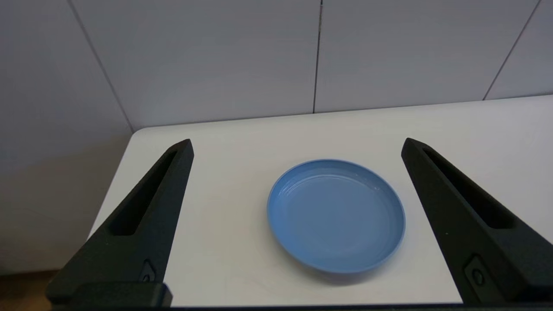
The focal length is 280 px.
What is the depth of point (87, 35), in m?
0.467
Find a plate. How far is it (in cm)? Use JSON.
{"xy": [336, 215], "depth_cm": 42.6}
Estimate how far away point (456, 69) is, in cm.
58.4
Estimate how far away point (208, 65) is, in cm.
52.7
